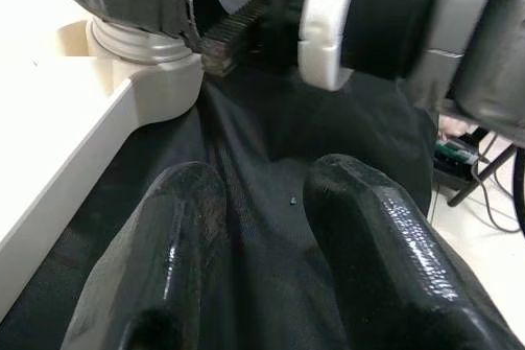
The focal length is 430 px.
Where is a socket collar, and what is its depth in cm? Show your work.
Pixel: (145, 55)
Edges: (88, 32), (182, 57)
Span in pixels = sqrt((182 - 88)^2 + (57 - 32)^2) = 97 px
Real span ≈ 4.5 cm
Distance = focal length * real span / span in pixels = 430 * 4.5 / 97 = 19.9 cm
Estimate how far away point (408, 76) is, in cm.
11.6
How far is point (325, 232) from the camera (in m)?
0.086
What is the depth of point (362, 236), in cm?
6.9
